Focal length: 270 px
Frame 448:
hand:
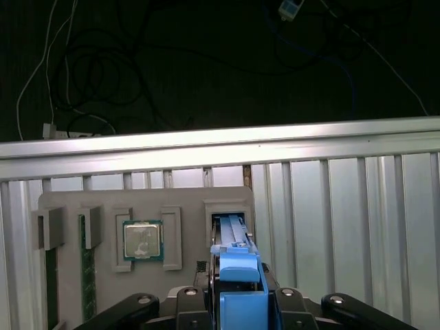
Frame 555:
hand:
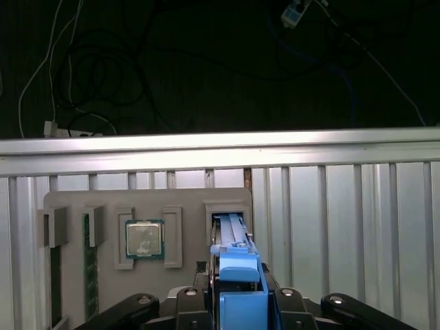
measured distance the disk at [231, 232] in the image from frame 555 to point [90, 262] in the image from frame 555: 15.1cm
